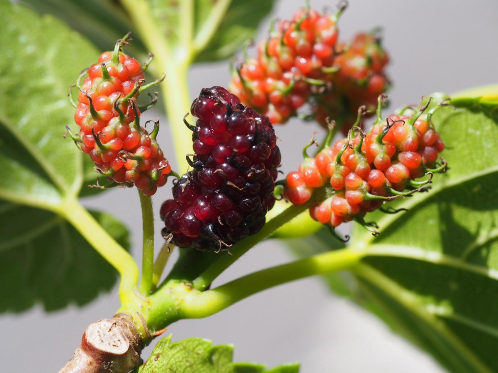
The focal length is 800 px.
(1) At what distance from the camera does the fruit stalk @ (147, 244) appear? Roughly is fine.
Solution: 4 in.
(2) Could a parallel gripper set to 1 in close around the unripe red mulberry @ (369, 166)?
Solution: Yes.
